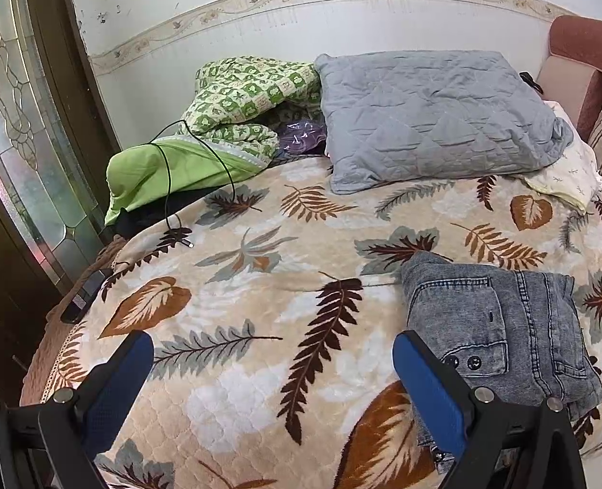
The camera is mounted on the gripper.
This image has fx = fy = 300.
Estimate depth: pixel (424, 439). -> 20.5 cm
How far is pixel (340, 227) from where the picture was taken? -> 51.8 cm
What's the 3D distance pixel (344, 420) to pixel (292, 218)? -> 37.7 cm
checking depth order, pixel (109, 313) or pixel (344, 420) nearer the camera? -> pixel (344, 420)
Next, the distance between pixel (340, 227) and pixel (517, 215). -> 36.8 cm
